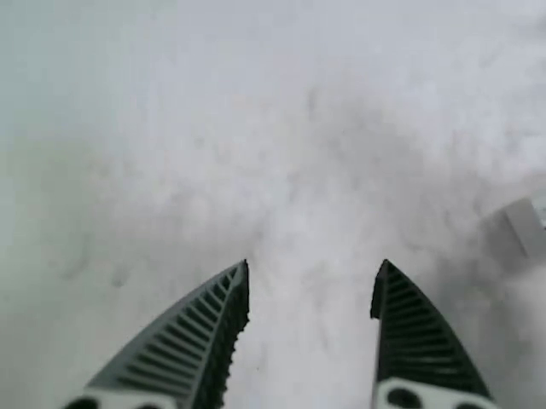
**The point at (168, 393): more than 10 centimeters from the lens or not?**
nope

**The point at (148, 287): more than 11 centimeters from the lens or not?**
yep

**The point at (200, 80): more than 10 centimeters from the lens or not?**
yep

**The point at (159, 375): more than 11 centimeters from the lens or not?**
nope

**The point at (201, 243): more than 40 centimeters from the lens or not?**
nope

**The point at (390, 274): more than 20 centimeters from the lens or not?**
nope

